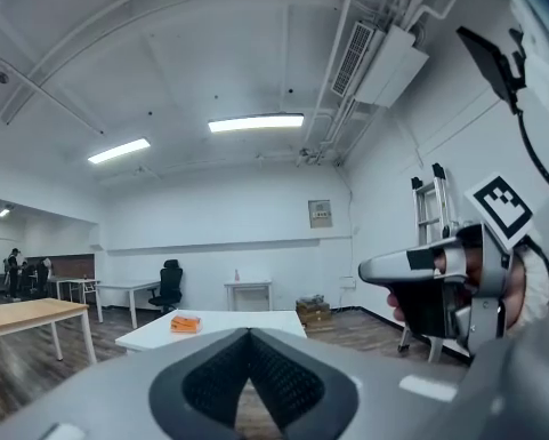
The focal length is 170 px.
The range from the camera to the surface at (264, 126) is 1.94 meters.
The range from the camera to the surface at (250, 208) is 3.00 meters.
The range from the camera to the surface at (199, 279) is 2.74 meters.
